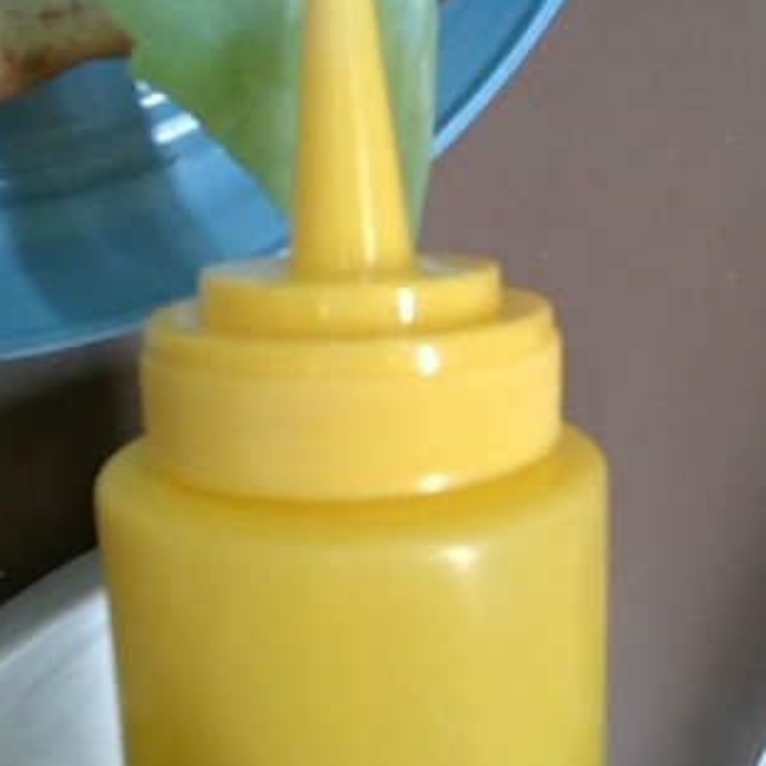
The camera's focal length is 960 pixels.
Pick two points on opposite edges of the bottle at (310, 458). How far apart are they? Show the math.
True size ≈ 4.6 cm
Edges: (115, 458), (603, 458)
Size in the image = 603 - 115 = 488 px
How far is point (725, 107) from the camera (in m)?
0.252
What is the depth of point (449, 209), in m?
0.212
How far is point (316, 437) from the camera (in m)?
0.079
